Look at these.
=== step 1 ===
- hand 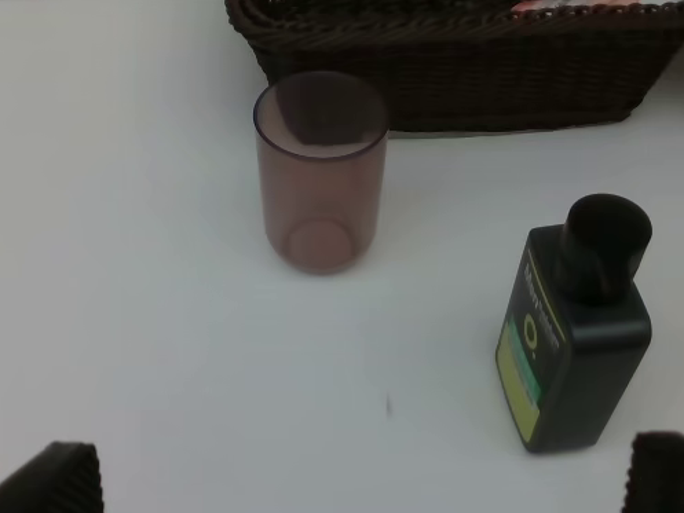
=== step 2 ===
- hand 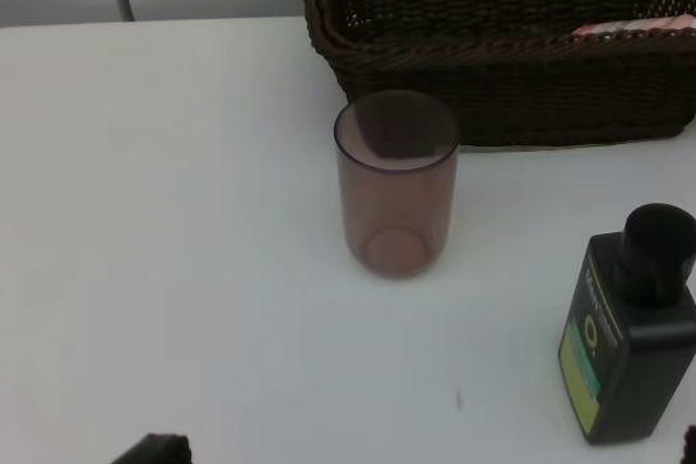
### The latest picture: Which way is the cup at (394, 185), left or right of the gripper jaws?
Left.

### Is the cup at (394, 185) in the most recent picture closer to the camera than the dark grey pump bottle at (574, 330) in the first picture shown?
No.

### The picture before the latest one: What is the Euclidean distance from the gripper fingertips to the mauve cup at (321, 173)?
29.0cm.

